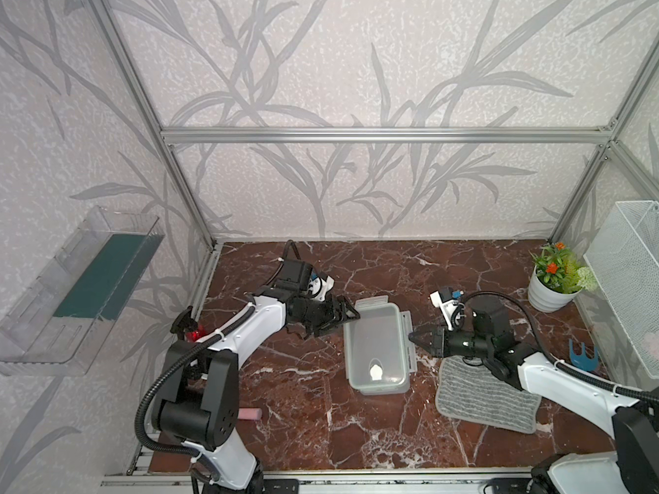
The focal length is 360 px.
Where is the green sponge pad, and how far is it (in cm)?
(104, 293), 62.8 cm
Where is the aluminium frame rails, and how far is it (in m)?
(607, 135), 0.952 m
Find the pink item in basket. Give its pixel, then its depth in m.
(656, 343), 0.764 m
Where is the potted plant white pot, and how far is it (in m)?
(541, 297), 0.990 m
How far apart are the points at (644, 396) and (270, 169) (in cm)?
99.1
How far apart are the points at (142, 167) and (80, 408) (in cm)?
57.3
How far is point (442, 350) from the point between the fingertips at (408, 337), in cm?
11.0
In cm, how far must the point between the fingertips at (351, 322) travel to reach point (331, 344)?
13.1
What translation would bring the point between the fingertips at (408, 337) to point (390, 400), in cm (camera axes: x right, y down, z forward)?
-3.8, 16.5, 5.9
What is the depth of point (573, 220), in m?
1.158
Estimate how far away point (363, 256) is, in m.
1.193
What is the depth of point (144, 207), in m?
0.929
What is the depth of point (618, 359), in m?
0.972
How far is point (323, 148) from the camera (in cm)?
101.2
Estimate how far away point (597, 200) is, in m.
1.058
